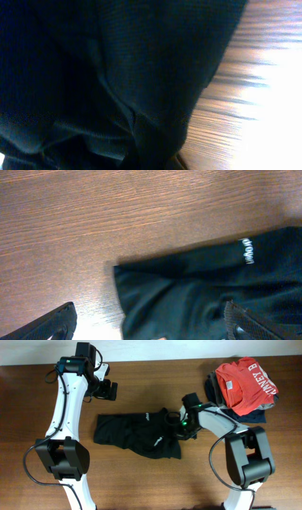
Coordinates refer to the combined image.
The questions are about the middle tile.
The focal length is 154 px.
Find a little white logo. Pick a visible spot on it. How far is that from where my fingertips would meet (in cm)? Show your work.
Where the fingertips would meet: at (149, 309), depth ≈ 9.5 cm
Little white logo: at (249, 251), depth ≈ 26.3 cm
Forward = object depth − fingertip depth = 26.3 − 9.5 = 16.8 cm
Right of the fingertips ≈ 17.0 cm
Down from the fingertips ≈ -4.1 cm
Distance = √(forward² + right² + down²) = √(16.8² + 17.0² + (-4.1)²) = 24.2 cm
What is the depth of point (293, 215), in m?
0.27
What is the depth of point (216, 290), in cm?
25.8
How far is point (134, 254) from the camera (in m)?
0.26
